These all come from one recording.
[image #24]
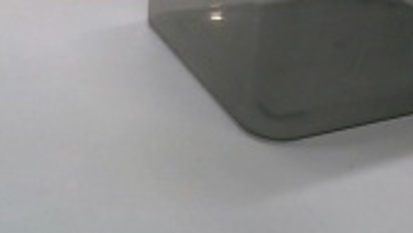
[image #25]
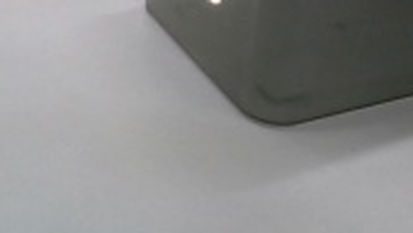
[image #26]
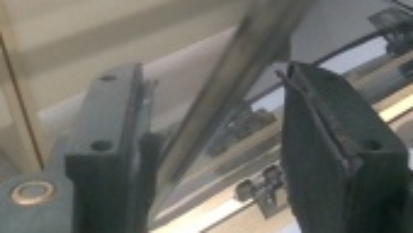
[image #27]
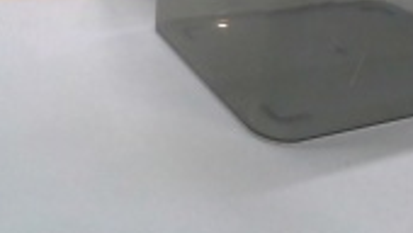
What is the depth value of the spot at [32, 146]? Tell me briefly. It's roughly 24.4 cm from the lens.
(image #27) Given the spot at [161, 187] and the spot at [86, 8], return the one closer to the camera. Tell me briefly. The spot at [161, 187], by the look of it.
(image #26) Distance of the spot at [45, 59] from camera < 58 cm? No.
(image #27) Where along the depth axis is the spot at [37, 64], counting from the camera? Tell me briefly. Depth: 30.9 cm.
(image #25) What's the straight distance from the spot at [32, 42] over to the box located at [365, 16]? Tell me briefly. Roughly 18.2 cm.
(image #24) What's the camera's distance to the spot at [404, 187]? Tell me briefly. The spot at [404, 187] sits about 24.0 cm away.
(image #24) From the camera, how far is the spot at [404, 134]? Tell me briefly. Depth: 27.5 cm.
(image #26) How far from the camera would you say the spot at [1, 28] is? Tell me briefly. It's about 123.9 cm away.
